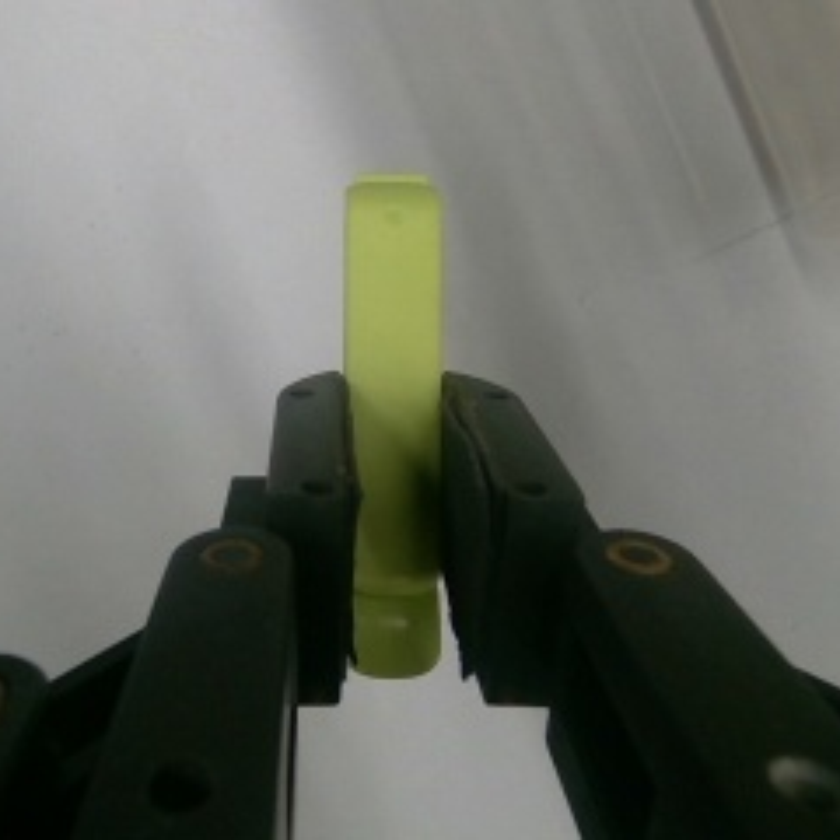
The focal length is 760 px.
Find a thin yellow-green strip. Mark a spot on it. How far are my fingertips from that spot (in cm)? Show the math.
Where the fingertips would meet: pixel (391, 463), depth: about 11.2 cm
Thin yellow-green strip: pixel (393, 351), depth: about 8.9 cm
Ahead = object depth - fingertip depth = 8.9 - 11.2 = -2.3 cm
Right of the fingertips: about -0.2 cm
Down from the fingertips: about -1.4 cm
Straight-line distance = sqrt(ahead^2 + right^2 + down^2) = sqrt((-2.3)^2 + (-0.2)^2 + (-1.4)^2) = 2.7 cm
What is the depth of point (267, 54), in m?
0.184
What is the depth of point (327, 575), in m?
0.074
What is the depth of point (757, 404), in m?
0.184
